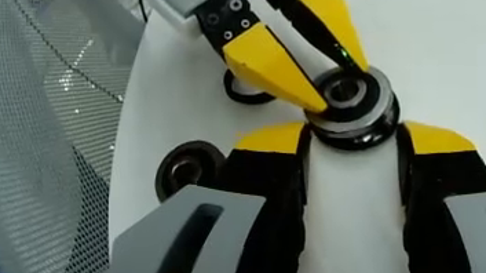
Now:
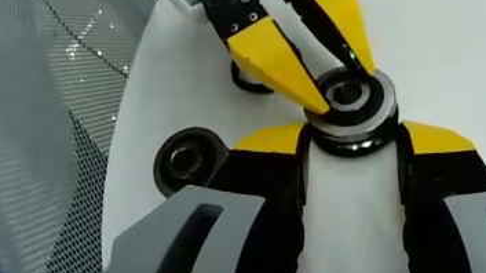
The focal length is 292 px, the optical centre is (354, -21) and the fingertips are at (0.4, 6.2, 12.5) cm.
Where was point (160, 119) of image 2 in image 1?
[159, 135]
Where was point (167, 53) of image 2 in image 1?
[162, 68]
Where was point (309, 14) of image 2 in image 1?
[298, 18]
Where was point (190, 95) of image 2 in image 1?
[187, 109]
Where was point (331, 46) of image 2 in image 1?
[323, 47]
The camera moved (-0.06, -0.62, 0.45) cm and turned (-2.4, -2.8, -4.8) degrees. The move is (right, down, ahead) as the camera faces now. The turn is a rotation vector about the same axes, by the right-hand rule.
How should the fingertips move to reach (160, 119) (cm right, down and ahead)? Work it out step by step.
In image 1: (159, 135)
Lens distortion: significant, but it mostly cancels in the depth
Without the rotation = (159, 135) rotated by (2.4, 2.8, 4.8) degrees = (171, 100)
Shift in y = 100 − 119 = -19 px
Pixels from centre = 100 − (-21) = 121 px
Depth = (focal length × move down − pixels from centre × move ahead) / shift = (292 × (-0.62) − 121 × 0.45) / (-19) = (-181.04 − 54.45) / (-19) = -235.49 / (-19) = 12.4 cm
Right of the camera ≈ -11.0 cm
Down from the camera ≈ 7.9 cm
Offset = (right, down, depth) − fingertips = (-11.0, 7.9, 12.4) − (0.4, 6.2, 12.5) = (-11.4, 1.7, -0.1) cm
Would closing now pinch that exact spot? no
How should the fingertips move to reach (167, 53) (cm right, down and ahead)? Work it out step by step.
In image 1: (162, 68)
Lens distortion: too large to triangulate
Estimated depth ≈ 19.0 cm
Right of the camera ≈ -14.7 cm
Down from the camera ≈ 5.8 cm
Offset = (right, down, depth) − fingertips = (-14.7, 5.8, 19.0) − (0.4, 6.2, 12.5) = (-15.1, -0.4, 6.5) cm
Would closing now pinch that exact spot? no
